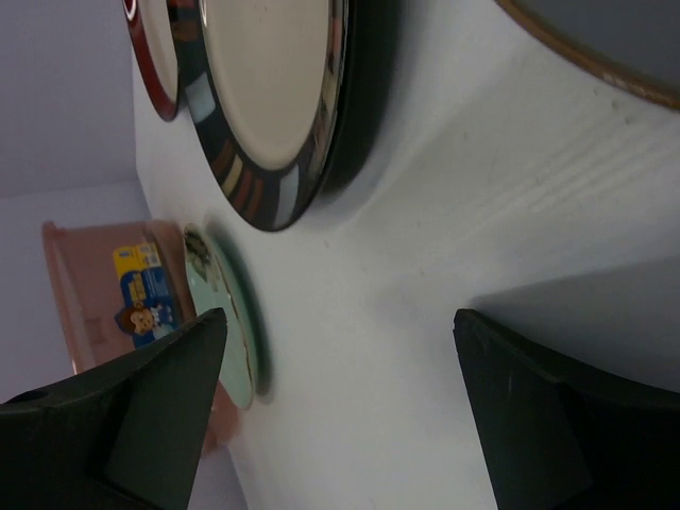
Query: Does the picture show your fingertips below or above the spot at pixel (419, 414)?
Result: Above
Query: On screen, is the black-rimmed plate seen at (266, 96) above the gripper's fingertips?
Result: Yes
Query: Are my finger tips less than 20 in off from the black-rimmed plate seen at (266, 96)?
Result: Yes
